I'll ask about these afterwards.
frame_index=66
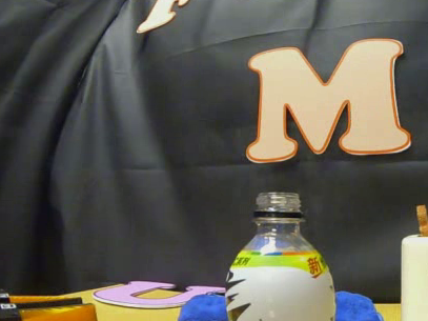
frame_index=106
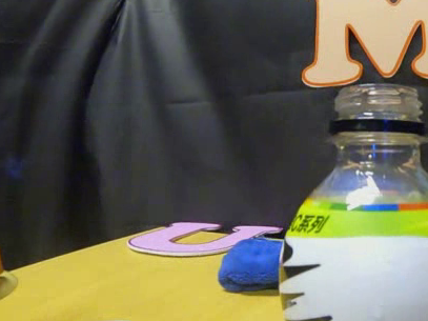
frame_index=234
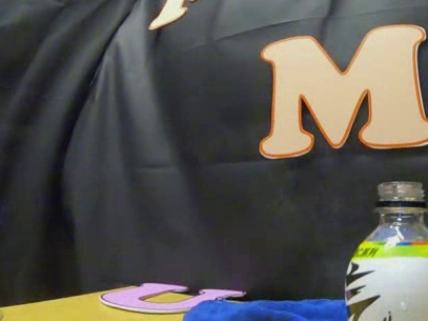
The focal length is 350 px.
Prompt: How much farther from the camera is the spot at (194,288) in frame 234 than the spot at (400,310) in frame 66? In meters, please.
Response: 0.388 meters.

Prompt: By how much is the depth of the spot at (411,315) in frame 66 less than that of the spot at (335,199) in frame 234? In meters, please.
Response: 0.317 meters.

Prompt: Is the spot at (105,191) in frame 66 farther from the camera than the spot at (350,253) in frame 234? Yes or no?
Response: Yes.

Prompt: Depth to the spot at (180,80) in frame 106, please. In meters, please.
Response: 1.001 meters.

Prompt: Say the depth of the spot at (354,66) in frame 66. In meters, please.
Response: 0.729 meters.

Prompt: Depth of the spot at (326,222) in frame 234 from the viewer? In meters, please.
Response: 0.685 meters.

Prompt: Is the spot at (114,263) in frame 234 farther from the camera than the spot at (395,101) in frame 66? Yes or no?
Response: Yes.

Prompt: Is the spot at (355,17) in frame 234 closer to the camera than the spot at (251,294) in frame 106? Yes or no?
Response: No.

